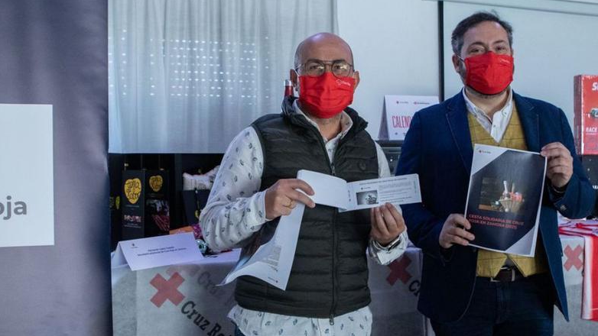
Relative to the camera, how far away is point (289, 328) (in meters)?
1.28

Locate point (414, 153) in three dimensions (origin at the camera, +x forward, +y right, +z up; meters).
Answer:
(1.71, 0.35, 0.04)

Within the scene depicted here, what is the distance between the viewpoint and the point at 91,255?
1089mm

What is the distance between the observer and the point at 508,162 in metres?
1.49

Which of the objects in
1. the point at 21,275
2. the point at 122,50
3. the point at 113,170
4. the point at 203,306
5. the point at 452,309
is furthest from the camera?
the point at 122,50

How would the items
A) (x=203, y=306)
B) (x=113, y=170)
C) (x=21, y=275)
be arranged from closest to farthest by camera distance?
(x=21, y=275) < (x=203, y=306) < (x=113, y=170)

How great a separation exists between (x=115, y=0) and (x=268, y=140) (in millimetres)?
3398

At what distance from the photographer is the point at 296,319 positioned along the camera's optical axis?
129cm

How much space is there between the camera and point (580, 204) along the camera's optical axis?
1580mm

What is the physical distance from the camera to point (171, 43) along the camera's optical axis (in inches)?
172

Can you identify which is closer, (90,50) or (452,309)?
(90,50)

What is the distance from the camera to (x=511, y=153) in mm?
1485

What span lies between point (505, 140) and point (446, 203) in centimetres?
25

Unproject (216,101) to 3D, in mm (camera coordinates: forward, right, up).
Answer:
(4446, -642, 513)

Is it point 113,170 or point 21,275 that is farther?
point 113,170

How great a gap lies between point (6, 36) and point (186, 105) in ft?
11.0

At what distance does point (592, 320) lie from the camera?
7.85ft

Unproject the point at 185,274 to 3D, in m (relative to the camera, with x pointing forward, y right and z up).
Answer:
(2.03, -0.40, -0.38)

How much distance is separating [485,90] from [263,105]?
3.04 metres

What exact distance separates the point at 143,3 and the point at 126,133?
0.99 m

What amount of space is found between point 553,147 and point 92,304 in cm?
118

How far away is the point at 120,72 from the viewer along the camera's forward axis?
14.0 feet

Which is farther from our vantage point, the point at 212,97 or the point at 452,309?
the point at 212,97
